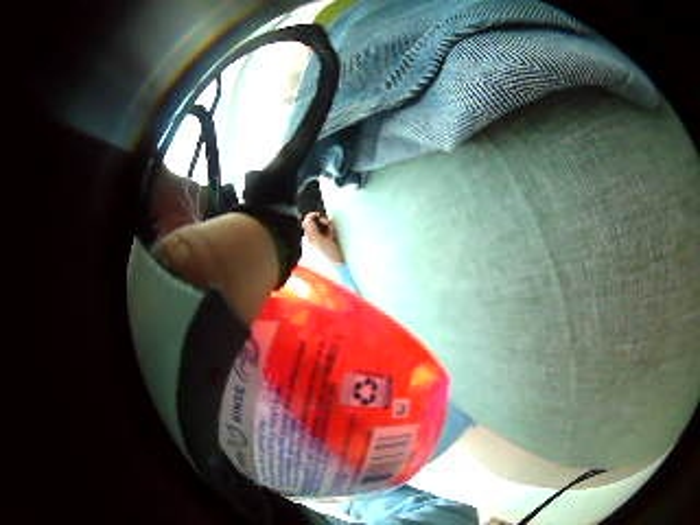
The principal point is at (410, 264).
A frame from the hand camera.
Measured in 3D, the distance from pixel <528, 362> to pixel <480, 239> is 8.6cm.
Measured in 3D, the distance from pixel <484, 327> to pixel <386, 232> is 13.7cm.
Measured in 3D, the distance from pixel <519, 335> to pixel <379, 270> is 20.0cm.
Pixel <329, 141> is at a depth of 11.6cm.
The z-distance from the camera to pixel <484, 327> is 11.5cm.
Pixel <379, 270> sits 25.4cm from the camera.
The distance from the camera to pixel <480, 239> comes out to 9.8cm.
